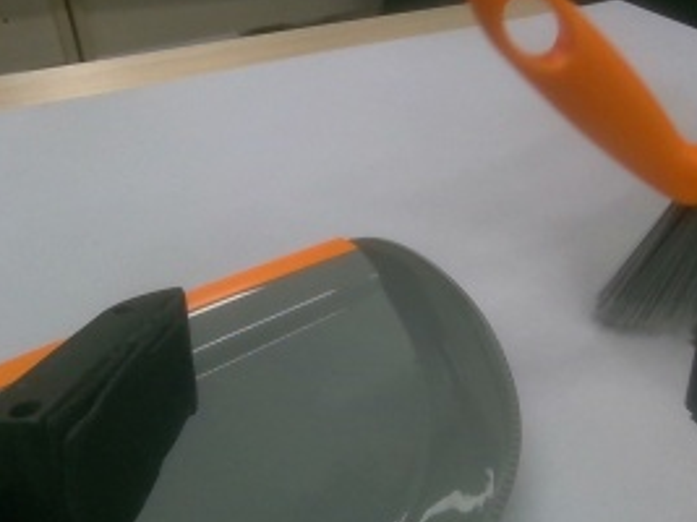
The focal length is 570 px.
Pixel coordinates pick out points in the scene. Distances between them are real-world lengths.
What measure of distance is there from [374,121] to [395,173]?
6.0cm

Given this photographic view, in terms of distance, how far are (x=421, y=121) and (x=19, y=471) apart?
339mm

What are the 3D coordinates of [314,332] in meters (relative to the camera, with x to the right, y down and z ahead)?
(-0.013, 0.028, 0.221)

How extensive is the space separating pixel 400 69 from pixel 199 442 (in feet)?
1.077

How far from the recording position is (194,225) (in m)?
0.270

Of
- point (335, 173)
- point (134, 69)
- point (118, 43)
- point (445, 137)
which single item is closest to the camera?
point (335, 173)

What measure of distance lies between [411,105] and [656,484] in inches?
10.91

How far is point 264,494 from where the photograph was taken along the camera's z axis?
0.562ft

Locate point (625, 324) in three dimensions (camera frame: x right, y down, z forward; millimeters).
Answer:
(120, 28, 237)

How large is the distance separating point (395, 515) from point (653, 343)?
13.7cm

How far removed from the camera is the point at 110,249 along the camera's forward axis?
10.03 inches

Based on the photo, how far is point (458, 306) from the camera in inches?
8.08

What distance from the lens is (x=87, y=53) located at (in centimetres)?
135.7

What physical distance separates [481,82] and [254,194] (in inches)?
8.70

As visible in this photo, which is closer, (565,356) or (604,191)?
(565,356)

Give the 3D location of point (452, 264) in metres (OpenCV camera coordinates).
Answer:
(0.049, 0.002, 0.261)

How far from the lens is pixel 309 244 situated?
0.868 ft

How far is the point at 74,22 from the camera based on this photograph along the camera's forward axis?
1306 mm

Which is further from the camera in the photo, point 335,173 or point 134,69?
point 134,69

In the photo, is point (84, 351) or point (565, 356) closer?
point (84, 351)

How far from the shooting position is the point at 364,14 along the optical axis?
1.751 meters

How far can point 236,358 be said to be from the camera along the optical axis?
208 mm

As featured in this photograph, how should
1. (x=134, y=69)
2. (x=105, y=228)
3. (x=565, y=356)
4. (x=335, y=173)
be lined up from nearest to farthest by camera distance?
(x=565, y=356), (x=105, y=228), (x=335, y=173), (x=134, y=69)
